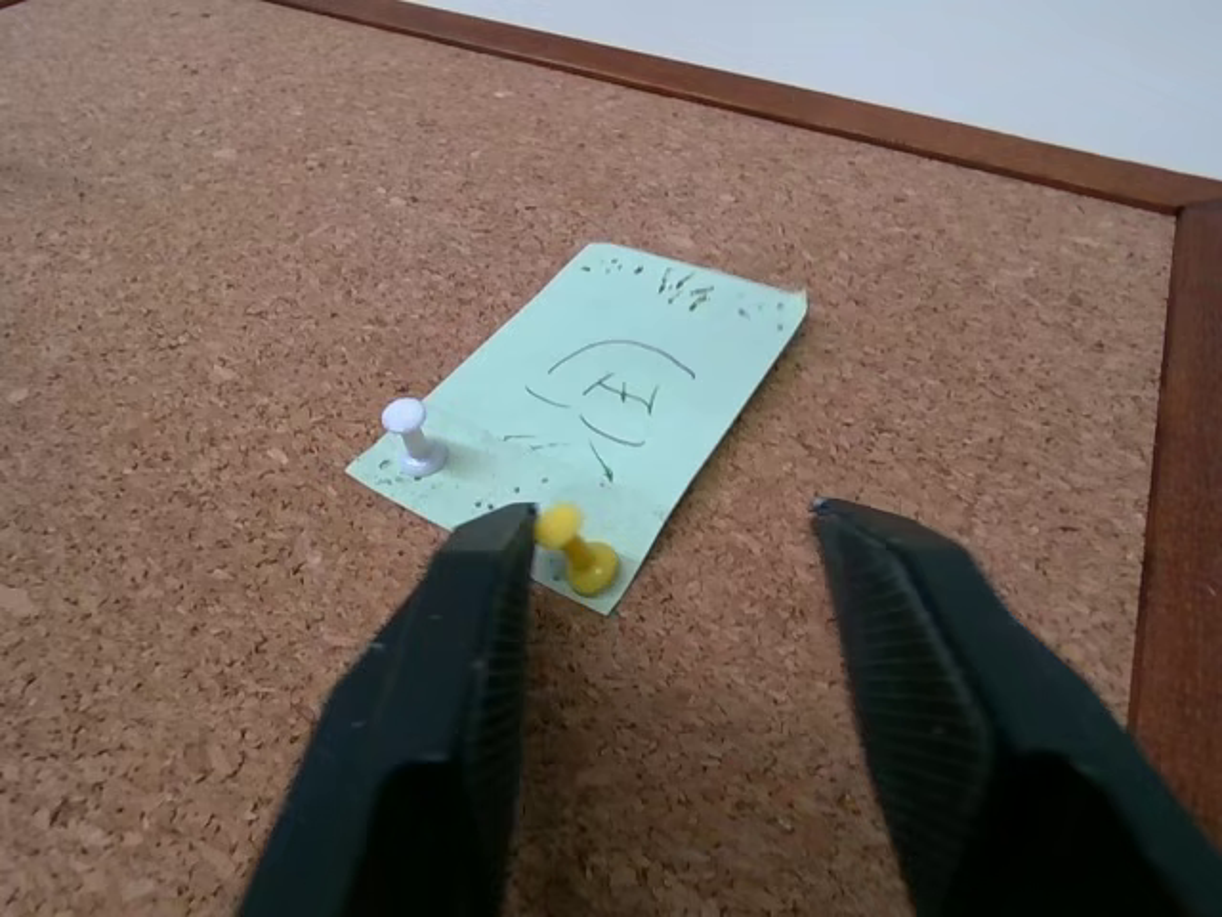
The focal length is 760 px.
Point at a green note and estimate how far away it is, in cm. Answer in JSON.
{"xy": [604, 392], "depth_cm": 13.3}
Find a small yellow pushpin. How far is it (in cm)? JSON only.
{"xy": [592, 568], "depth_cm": 10.7}
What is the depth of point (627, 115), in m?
0.201
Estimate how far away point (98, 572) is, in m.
0.110
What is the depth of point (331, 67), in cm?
22.1
